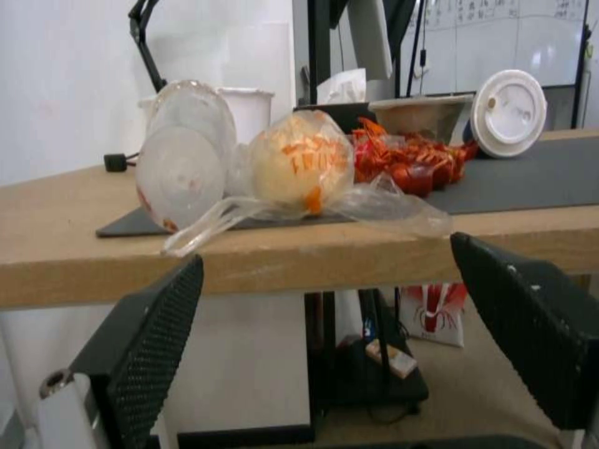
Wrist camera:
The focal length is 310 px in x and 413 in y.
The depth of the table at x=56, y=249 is 204 mm.
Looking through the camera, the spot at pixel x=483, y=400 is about 1133 mm away.
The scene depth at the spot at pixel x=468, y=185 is 285 mm.
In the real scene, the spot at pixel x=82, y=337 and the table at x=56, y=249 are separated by 932 mm, point to point.
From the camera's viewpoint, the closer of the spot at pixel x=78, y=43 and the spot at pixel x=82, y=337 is the spot at pixel x=78, y=43.
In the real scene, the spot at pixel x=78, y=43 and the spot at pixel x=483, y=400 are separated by 1556 mm, point to point.
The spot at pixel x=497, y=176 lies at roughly 316 mm from the camera.
